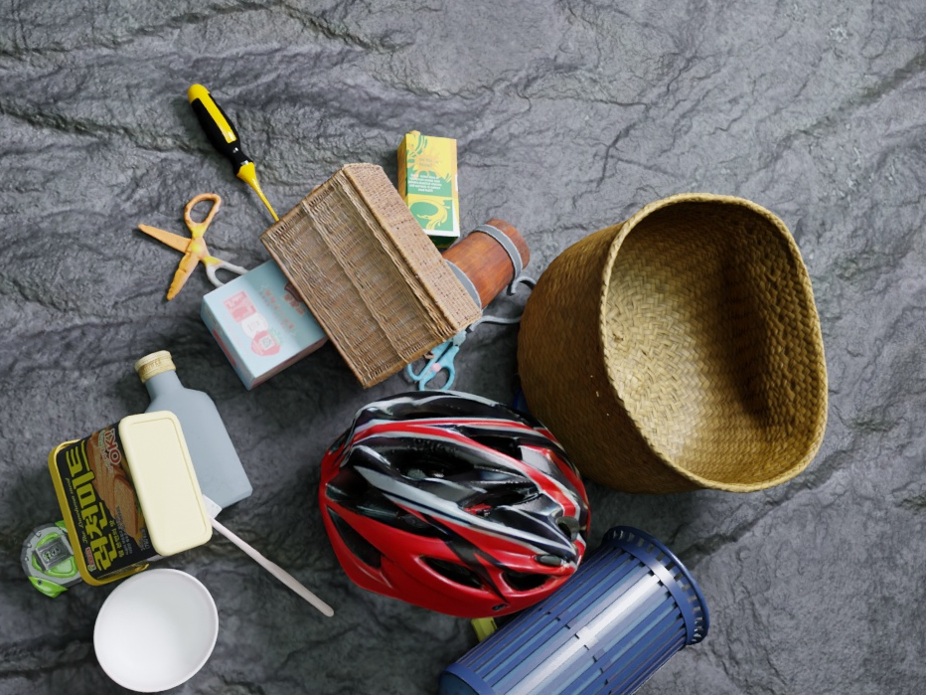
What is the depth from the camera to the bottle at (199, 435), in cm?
87.1
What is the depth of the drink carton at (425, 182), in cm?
101.5
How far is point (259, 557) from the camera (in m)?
0.85
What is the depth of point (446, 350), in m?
0.99
